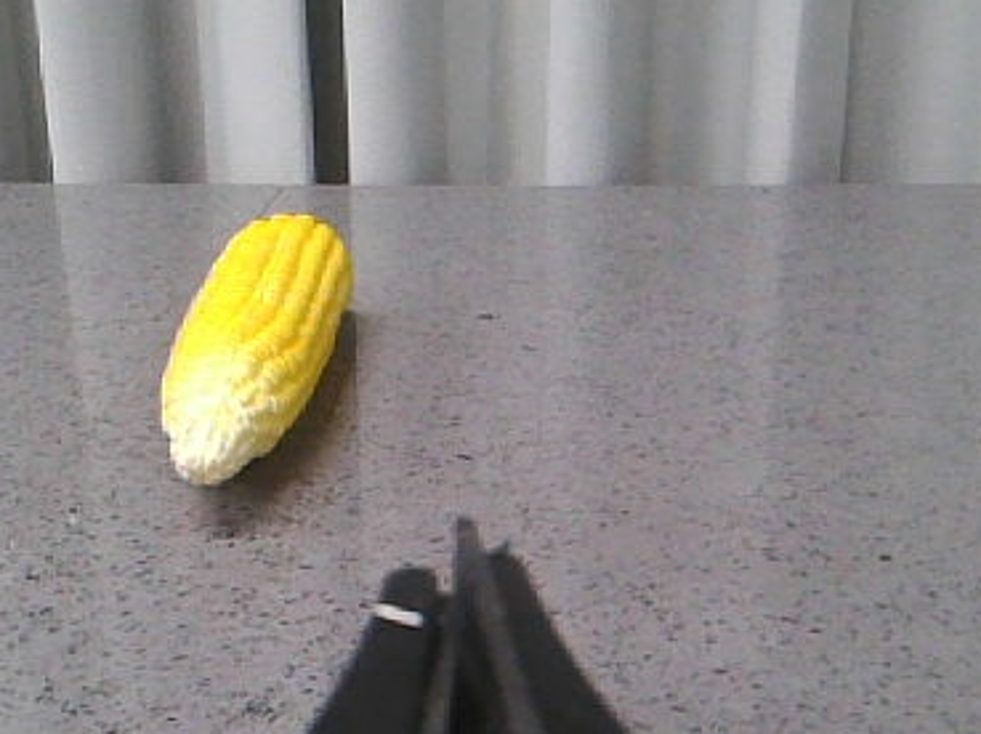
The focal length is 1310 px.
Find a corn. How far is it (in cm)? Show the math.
Position in the image: (259, 333)
Endpoints: (187, 317), (318, 382)
Size in the image = √((318 - 187)² + (382 - 317)²) = 146 px
Real size ≈ 4.6 cm
Distance from the camera = focal length · real size / size in the image = 1310 · 4.6 / 146 = 41.3 cm
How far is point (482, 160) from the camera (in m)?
0.761
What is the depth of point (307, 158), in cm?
75.8
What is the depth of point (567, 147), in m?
0.731
